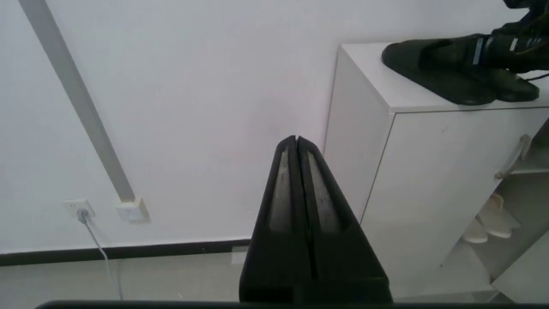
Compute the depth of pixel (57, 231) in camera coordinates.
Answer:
Somewhere near 84.9 centimeters.
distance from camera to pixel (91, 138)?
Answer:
About 64.0 centimeters.
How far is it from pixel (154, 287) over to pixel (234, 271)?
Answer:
25.7 centimeters or so.
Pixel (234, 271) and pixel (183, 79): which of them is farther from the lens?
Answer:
That would be pixel (234, 271).
